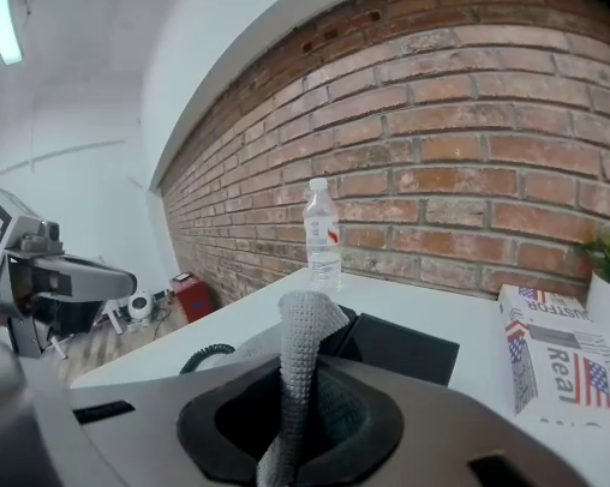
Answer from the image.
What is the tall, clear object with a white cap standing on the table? A plastic bottle
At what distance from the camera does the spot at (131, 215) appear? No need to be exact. Maybe 171 cm.
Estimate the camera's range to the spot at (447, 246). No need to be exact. 30 cm from the camera.
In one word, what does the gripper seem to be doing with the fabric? Holding
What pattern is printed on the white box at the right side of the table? It has American flag designs with stars and stripes.
